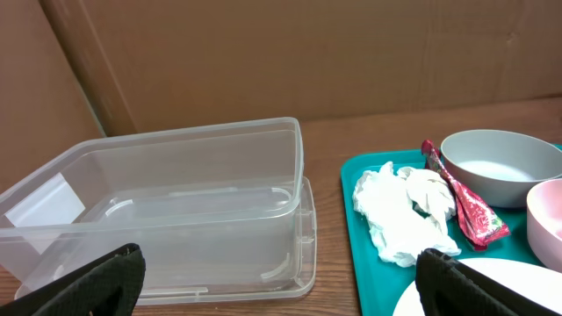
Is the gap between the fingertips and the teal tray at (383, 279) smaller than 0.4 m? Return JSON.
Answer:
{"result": true}
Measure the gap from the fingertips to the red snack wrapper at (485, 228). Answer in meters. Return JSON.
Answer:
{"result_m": 0.267}
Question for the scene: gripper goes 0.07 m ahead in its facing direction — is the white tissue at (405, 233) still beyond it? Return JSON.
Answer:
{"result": true}
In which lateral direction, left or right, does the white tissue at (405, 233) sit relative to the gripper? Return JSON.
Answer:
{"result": "right"}
